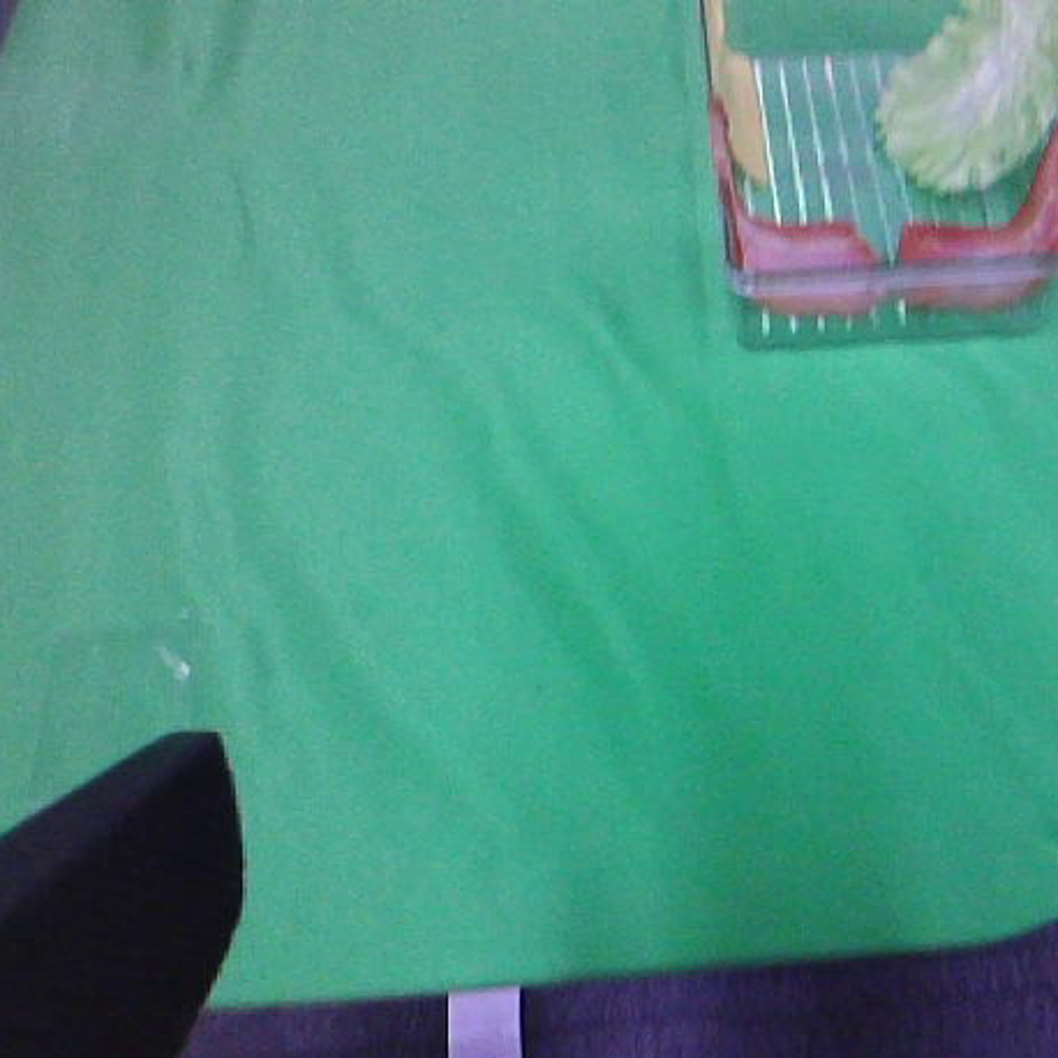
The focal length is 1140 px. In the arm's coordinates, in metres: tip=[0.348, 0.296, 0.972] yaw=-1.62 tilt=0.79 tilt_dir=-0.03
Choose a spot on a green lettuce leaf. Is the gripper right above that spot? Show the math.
Green lettuce leaf: pixel (969, 105)
Going straight down, the gripper lands at: (688, 943)
Error right in the image ≈ 0.112 m
Error up in the image ≈ 0.322 m
Image right, in the arm's axes = (cos(yaw), sin(yaw)) = (cos(-1.62), sin(-1.62)) = (-0.049, -0.999)
Image up, in the arm's axes = (-sin(yaw), cos(yaw)) = (0.999, -0.049)
Move = error right * image right + error up * image up = 0.112 * (-0.049, -0.999) + 0.322 * (0.999, -0.049) = (0.316, -0.128) m
New position = tip + move = (0.348, 0.296) + (0.316, -0.128) = (0.664, 0.168) m
Distance to move = sqrt(0.316^2 + (-0.128)^2) = 0.341 m
Lined up (within 0.02 m)? 0.341 >= 0.02, so no
